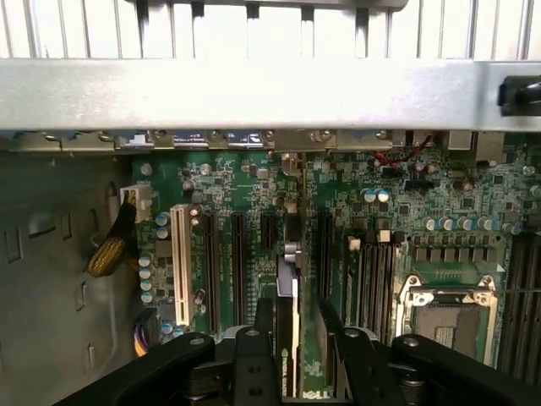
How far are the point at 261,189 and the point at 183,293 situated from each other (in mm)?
92

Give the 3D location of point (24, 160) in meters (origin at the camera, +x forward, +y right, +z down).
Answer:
(0.141, -0.105, -0.020)

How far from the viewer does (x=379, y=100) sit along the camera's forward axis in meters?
0.080

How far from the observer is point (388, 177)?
0.232 meters

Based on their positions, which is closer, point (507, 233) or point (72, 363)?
point (72, 363)

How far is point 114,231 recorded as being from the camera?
178mm

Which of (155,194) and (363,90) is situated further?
(155,194)

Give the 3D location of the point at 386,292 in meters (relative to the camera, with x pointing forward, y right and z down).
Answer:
(0.245, 0.086, 0.063)

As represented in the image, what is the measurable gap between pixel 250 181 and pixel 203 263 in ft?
0.229

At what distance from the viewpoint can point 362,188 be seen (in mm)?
236

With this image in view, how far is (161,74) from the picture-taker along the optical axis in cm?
7.9

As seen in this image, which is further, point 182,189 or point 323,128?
point 182,189

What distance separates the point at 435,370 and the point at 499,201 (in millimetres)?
198

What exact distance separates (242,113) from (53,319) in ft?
0.494

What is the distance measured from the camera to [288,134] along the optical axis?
12.1 centimetres

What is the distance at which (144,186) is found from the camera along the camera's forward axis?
0.744ft

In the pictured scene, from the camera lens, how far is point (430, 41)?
24.0cm

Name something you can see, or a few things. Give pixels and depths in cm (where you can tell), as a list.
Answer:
- green motherboard [229,181]: 23.5 cm
- gpu [295,339]
- empty CPU socket [447,317]: 24.9 cm
